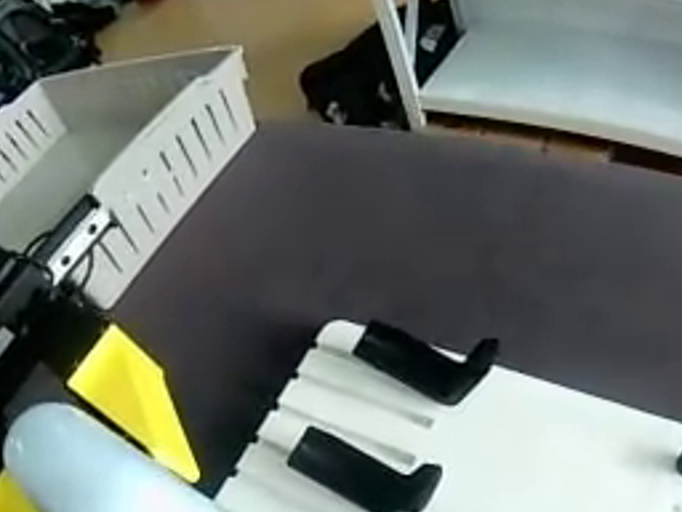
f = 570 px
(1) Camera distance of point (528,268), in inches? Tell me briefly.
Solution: Seen from the camera, point (528,268) lies at a depth of 12.0 in.
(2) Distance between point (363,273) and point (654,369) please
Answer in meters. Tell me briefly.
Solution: The estimated distance from point (654,369) to point (363,273) is 0.173 m.
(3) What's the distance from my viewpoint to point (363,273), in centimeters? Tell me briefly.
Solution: Point (363,273) has a depth from the camera of 33.4 cm.
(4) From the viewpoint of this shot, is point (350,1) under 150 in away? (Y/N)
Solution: Y
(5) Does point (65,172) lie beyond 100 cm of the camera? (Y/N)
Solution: N
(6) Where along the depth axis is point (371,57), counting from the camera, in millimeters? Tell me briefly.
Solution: Looking through the camera, point (371,57) is about 1769 mm away.
